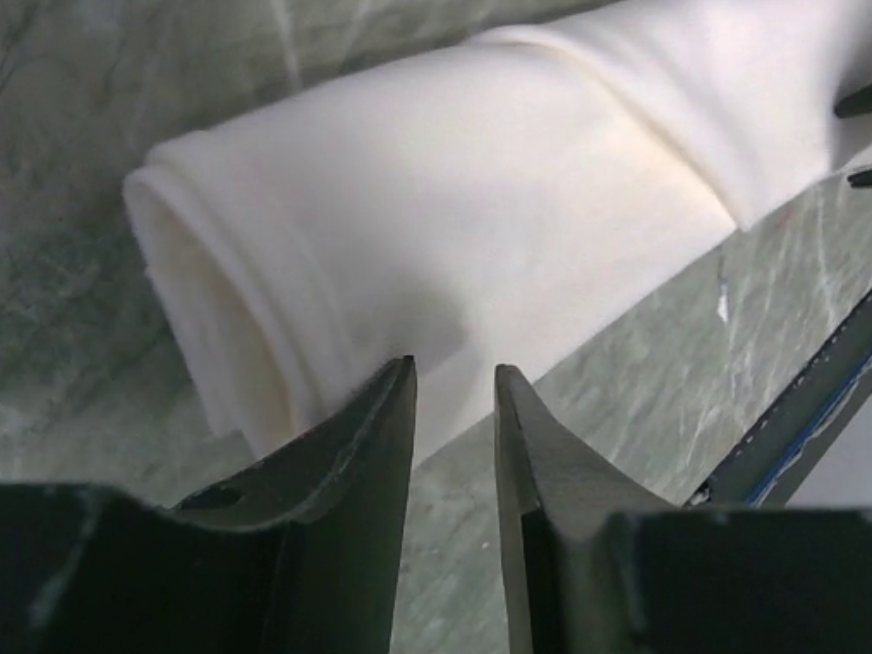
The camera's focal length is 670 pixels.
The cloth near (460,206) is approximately 8.5 centimetres in width.
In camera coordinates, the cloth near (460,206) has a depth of 14.9 centimetres.
